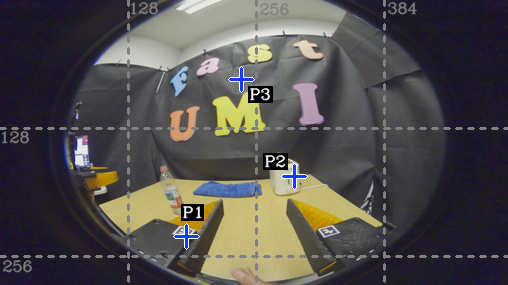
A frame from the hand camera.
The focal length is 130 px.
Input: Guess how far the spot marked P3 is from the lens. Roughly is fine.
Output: 778 millimeters.
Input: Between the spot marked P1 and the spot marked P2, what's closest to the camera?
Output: The spot marked P1.
